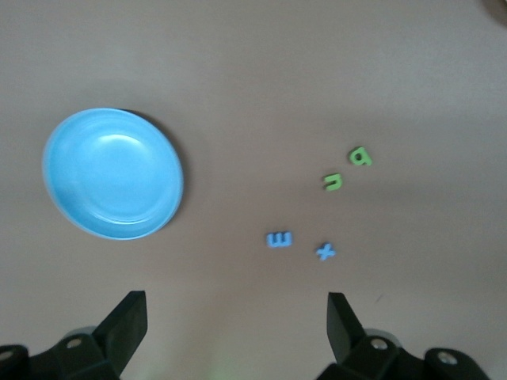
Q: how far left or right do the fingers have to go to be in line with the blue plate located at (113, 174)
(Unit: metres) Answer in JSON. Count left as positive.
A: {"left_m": 0.207}
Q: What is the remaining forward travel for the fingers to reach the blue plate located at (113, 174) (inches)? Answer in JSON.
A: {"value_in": 12.1}
